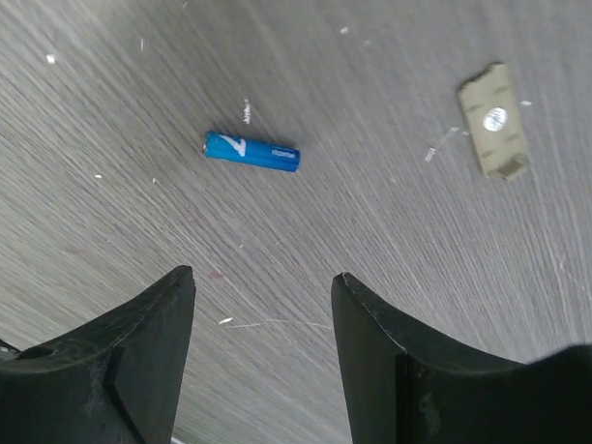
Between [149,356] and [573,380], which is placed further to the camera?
[149,356]

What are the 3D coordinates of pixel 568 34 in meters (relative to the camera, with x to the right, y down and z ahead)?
(0.122, -0.085, 0.195)

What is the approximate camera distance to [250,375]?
0.28m

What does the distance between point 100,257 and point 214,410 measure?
0.500 ft

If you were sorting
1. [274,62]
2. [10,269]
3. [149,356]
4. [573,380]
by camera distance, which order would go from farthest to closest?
[10,269], [274,62], [149,356], [573,380]

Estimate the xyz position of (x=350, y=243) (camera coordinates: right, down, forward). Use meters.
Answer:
(0.030, 0.012, 0.233)

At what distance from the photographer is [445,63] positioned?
0.19 metres

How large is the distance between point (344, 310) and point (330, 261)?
120 millimetres

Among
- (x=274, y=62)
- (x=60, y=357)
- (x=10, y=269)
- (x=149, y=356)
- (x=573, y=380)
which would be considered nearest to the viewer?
(x=573, y=380)

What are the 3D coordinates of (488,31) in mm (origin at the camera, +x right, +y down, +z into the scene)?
(82, -82, 185)

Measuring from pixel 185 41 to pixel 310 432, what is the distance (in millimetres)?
306

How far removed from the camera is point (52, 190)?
17.5 centimetres

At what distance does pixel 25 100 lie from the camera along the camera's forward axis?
153mm

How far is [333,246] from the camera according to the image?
0.23 meters

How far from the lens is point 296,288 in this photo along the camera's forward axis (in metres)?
0.24

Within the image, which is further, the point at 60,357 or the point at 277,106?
the point at 277,106

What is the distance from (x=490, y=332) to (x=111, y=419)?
30.8 cm

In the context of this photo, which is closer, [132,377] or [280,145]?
[132,377]

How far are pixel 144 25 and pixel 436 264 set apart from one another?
0.20 meters

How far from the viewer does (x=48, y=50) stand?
0.15 metres

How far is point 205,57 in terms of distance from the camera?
0.530 feet

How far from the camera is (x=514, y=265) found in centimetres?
27.9

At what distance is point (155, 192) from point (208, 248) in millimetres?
41
